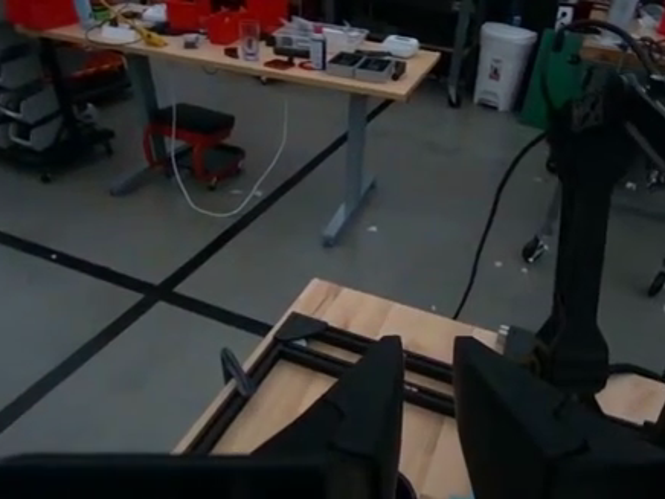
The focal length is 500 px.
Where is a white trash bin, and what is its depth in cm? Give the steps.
Position in the image: (507, 40)
Edges: (480, 61), (523, 72)
Size in pixels = √((523 - 480)² + (72 - 61)²) = 44 px
True size ≈ 41.0 cm
Depth = focal length · true size / size in pixels = 500 · 41.0 / 44 = 465.9 cm
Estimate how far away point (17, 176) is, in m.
2.853
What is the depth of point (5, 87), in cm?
262.9
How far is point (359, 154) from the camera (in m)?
2.527
